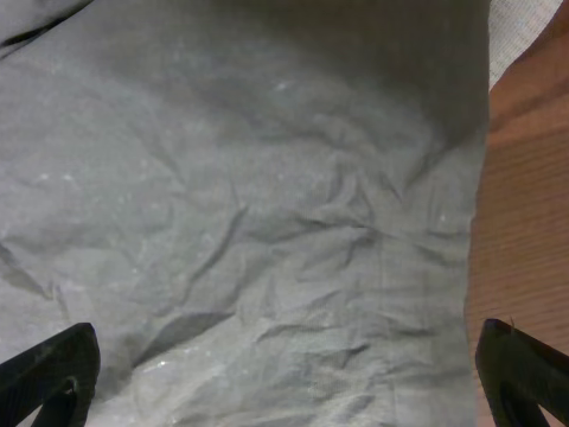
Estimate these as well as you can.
> What's the range from the camera to the grey shorts located at <241, 214>? A rough figure will do. Tell me briefly.
21 centimeters.
> In this picture, how far from the camera is the spot at <442, 407>? A rough figure will do. Tell me briefly.
Depth: 24 centimeters.
> Distance, the grey shorts located at <241, 214> to the spot at <480, 154>? A rough figure will do. Tell me briefly.
Looks like 13 centimeters.
